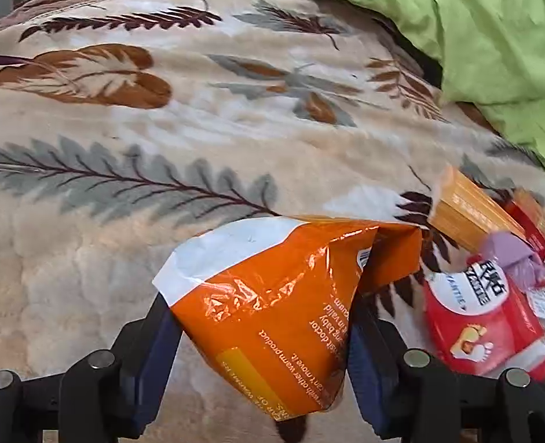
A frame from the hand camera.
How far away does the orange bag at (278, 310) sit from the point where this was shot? 9.3cm
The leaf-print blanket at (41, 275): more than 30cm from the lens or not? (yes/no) no
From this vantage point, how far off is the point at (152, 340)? 8.4cm
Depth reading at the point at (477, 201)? 25.8cm
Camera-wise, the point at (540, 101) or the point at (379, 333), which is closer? the point at (379, 333)
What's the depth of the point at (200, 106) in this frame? 25.8cm
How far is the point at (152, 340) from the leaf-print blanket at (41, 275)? 9.5cm
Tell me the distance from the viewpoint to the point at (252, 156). 23.8cm
